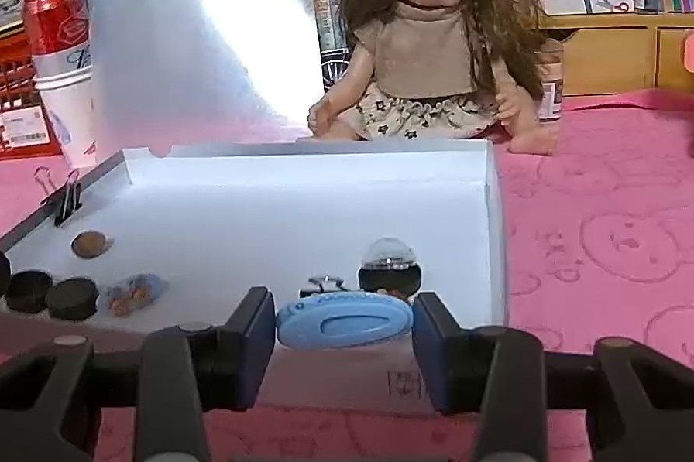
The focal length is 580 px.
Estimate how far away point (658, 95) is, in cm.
52.6
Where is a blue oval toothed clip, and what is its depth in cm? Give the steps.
Location: (333, 318)
Edge pixels: (342, 292), (346, 347)
Apparent size = sqrt((346 - 342)**2 + (347 - 292)**2) = 55 px
Physical size ~ 1.5 cm
Depth = focal length * physical size / apparent size = 580 * 1.5 / 55 = 15.8 cm
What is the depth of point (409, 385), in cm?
20.8
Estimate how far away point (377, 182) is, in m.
0.419
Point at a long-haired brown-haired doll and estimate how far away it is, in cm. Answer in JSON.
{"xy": [441, 14], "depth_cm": 47.0}
